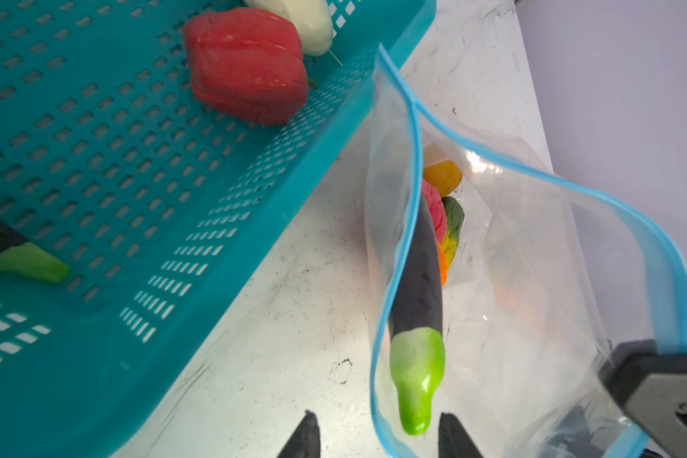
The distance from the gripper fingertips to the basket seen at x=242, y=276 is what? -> Around 85 millimetres to the basket seen at x=242, y=276.
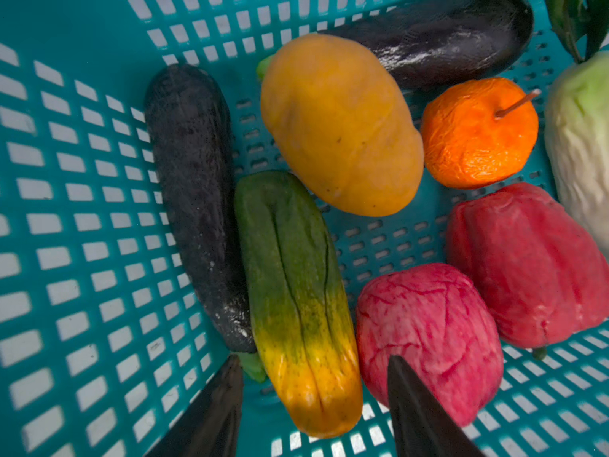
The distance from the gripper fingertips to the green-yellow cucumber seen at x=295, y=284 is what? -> Around 36 millimetres to the green-yellow cucumber seen at x=295, y=284.
